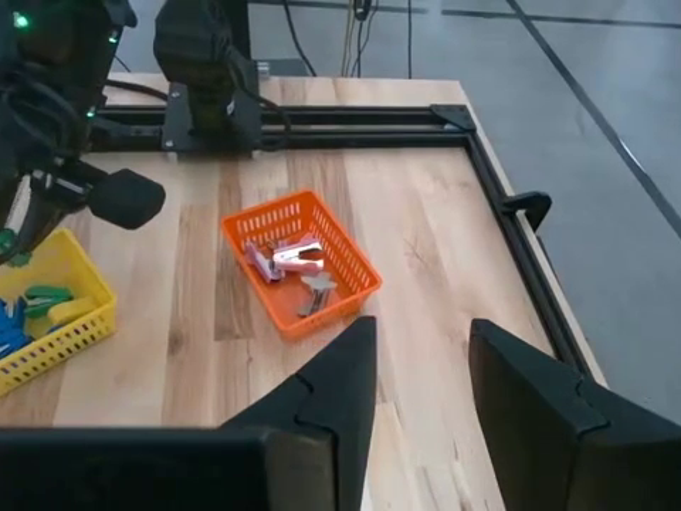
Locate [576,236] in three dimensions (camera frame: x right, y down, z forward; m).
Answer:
(0.950, -0.077, 1.773)

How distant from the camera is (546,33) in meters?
2.88

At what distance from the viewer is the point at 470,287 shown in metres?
0.54

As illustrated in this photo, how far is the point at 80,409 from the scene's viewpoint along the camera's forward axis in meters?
0.42

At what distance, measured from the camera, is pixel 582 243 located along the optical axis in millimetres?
1754

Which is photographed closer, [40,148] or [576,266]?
[40,148]

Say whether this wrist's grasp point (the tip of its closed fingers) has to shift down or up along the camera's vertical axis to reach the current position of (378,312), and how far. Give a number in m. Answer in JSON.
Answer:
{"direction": "down", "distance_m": 0.044}

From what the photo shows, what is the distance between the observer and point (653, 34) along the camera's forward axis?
9.912 ft

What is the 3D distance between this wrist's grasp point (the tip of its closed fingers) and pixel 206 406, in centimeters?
37.5

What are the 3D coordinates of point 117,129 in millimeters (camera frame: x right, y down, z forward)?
(-284, -161, 613)

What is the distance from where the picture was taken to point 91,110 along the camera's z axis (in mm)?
354

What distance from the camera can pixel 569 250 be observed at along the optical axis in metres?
1.73

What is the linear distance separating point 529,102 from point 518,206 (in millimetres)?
2056

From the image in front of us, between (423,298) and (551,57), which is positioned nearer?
(423,298)

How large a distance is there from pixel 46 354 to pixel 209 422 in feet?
0.50

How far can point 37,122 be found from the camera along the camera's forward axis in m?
0.31

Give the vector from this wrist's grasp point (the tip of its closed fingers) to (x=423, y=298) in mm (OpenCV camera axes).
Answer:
(76, 31, 414)

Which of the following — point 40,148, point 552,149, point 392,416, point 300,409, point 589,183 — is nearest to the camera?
point 300,409

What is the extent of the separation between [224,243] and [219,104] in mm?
184

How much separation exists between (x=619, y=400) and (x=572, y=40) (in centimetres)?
343.9

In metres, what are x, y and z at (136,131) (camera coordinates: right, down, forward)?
(-0.263, -0.162, 0.623)

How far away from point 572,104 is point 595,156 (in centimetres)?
43.4

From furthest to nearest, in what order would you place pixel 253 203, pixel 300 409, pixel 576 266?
1. pixel 576 266
2. pixel 253 203
3. pixel 300 409

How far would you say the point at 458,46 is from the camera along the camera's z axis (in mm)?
2656

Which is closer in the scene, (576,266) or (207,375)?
(207,375)

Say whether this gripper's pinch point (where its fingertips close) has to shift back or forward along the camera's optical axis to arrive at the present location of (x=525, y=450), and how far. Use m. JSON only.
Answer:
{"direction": "back", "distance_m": 0.037}

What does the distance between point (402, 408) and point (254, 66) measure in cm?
52.0
